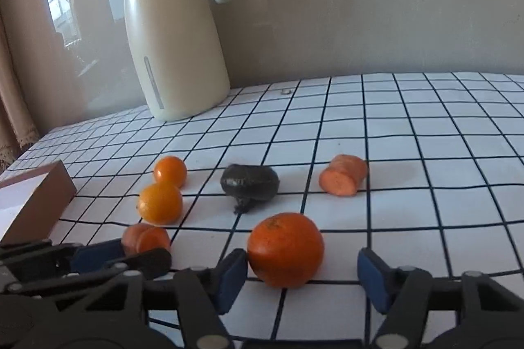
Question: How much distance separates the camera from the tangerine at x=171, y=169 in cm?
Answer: 25.1

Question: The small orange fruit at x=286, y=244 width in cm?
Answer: 4.0

